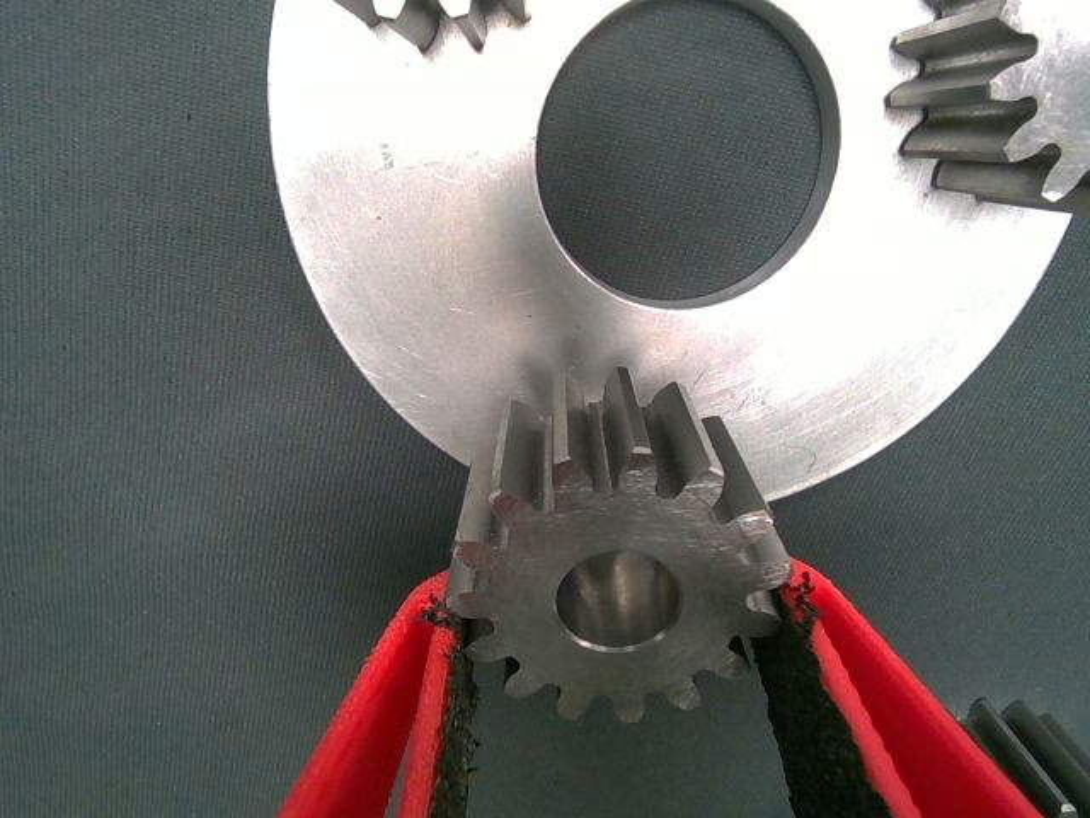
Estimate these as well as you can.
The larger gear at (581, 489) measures 1.5 inches across.
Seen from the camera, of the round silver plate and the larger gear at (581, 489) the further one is the round silver plate.
